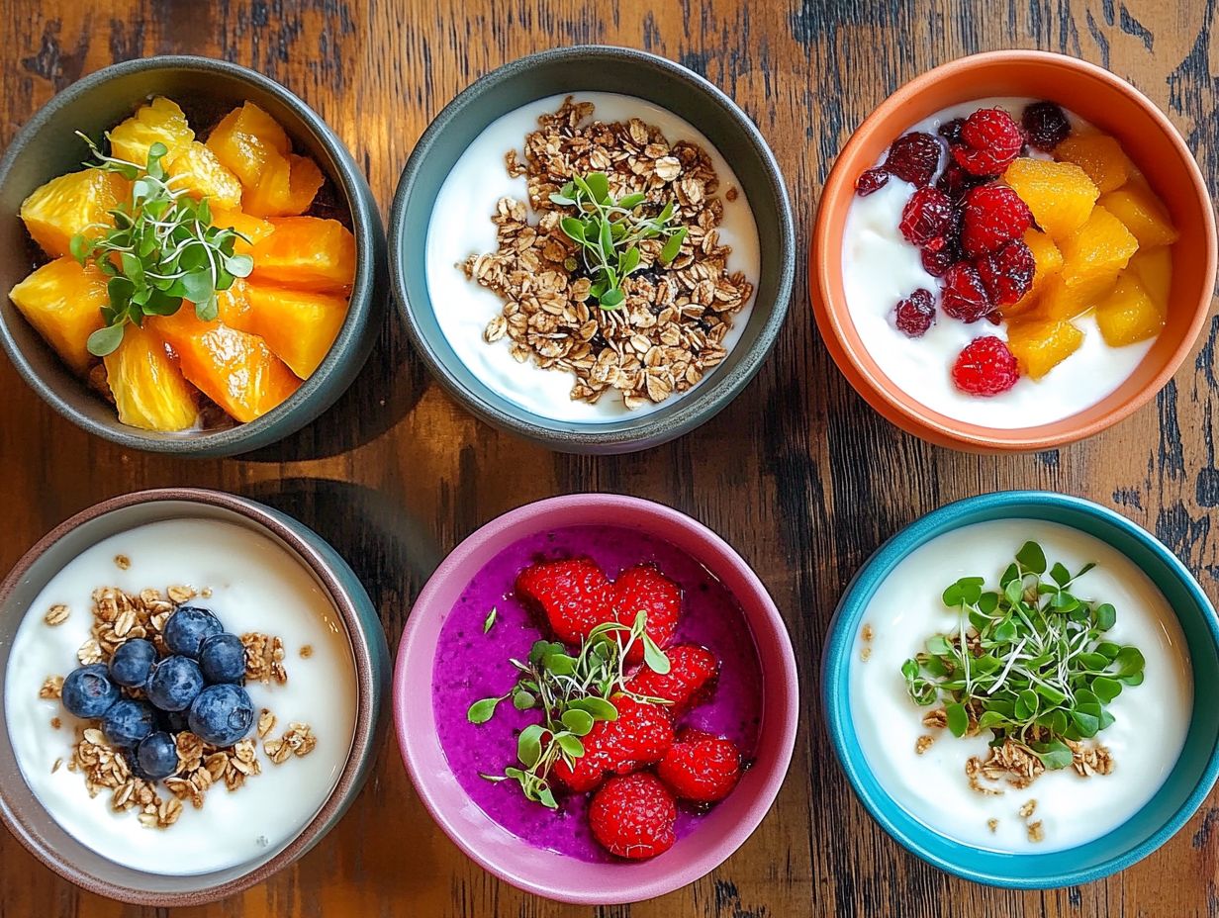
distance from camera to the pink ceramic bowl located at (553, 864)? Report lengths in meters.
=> ~0.54 meters
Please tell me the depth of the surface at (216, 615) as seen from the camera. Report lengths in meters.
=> ~0.54 meters
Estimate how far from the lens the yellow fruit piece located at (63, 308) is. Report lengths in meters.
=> ~0.53 meters
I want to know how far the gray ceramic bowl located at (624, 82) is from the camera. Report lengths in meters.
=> ~0.55 meters
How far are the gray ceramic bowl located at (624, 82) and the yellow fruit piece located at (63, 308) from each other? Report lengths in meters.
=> ~0.19 meters
